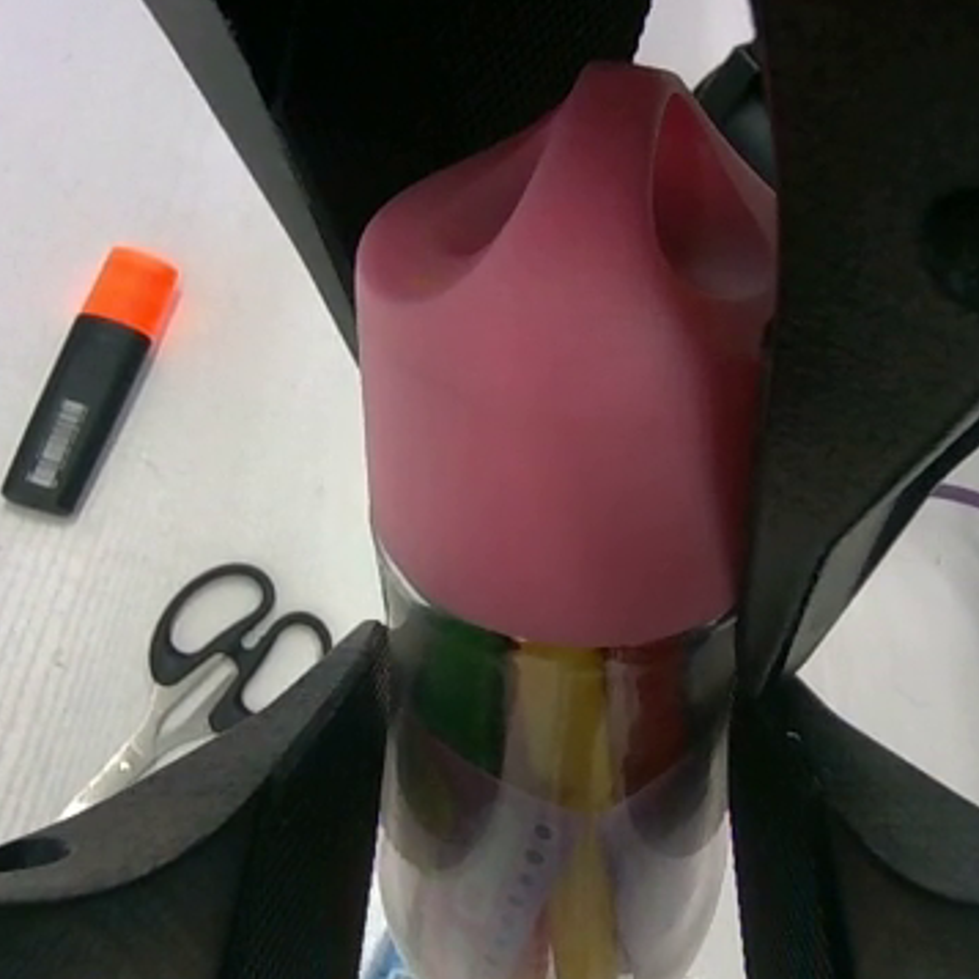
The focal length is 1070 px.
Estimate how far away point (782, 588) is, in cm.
9.6
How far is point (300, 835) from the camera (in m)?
0.10
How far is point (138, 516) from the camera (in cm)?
38.0
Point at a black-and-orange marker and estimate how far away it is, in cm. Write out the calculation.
Pixel: (130, 308)
Opposite edges: (32, 508), (152, 255)
Size in the image = √((152 - 32)² + (508 - 255)²) = 280 px
Actual size ≈ 10.4 cm
Depth = focal length · actual size / size in the image = 1070 · 10.4 / 280 = 39.7 cm
